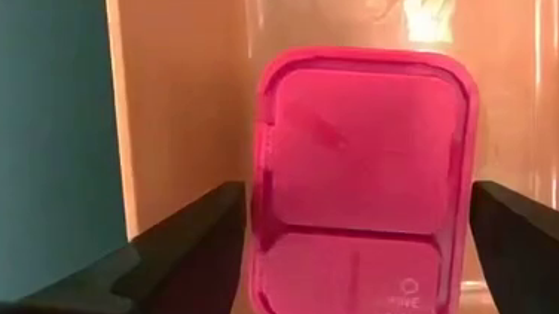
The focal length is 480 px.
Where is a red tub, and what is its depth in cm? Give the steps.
Position in the image: (360, 194)
Edges: (252, 185), (468, 199)
Span in pixels = √((468 - 252)² + (199 - 185)²) = 216 px
Actual span ≈ 4.6 cm
Depth = focal length · actual span / span in pixels = 480 · 4.6 / 216 = 10.2 cm
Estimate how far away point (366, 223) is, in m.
0.102
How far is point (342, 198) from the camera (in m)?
0.102
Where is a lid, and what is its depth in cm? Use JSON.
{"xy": [281, 215], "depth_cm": 10.3}
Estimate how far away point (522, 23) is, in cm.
17.5
